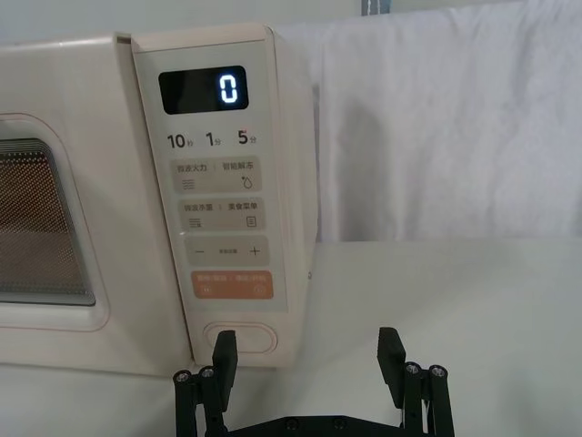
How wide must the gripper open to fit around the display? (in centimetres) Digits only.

2.3

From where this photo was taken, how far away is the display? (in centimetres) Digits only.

20.6

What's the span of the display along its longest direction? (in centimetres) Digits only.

5.1

